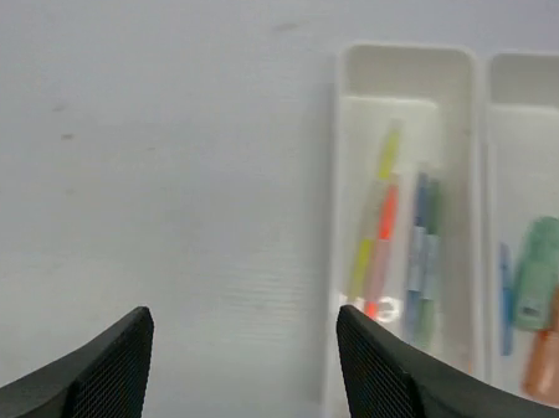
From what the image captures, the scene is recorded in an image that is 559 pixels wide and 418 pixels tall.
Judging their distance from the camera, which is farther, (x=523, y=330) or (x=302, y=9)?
(x=302, y=9)

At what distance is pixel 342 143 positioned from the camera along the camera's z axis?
36.9cm

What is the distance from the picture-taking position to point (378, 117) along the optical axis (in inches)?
15.80

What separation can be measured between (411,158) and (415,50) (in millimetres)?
79

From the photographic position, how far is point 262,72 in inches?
16.30

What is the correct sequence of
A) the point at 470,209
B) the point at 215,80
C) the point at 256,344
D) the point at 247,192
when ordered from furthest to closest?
1. the point at 215,80
2. the point at 247,192
3. the point at 256,344
4. the point at 470,209

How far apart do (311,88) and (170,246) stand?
172mm

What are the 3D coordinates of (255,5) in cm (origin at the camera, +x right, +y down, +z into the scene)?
(-2.1, -17.4, 43.2)

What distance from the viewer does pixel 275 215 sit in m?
0.381

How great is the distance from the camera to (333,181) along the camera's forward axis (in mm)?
379

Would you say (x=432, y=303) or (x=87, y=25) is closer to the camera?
(x=432, y=303)

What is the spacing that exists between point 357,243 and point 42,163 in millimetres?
258

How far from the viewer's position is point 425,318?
0.354 m

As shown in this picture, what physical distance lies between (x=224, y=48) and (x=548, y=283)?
0.310 meters

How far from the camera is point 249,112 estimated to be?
1.325ft

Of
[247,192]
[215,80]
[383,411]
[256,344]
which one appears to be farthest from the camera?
[215,80]

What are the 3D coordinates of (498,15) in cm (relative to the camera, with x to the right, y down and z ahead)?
(18.4, -16.2, 43.5)

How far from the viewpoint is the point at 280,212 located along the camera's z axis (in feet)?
1.252

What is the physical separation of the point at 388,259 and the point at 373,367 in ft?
0.862

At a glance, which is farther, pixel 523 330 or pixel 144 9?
pixel 144 9

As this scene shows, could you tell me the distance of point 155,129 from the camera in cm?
39.8

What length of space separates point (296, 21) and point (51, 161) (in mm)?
235

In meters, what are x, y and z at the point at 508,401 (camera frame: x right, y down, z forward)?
(0.040, 0.033, 0.084)
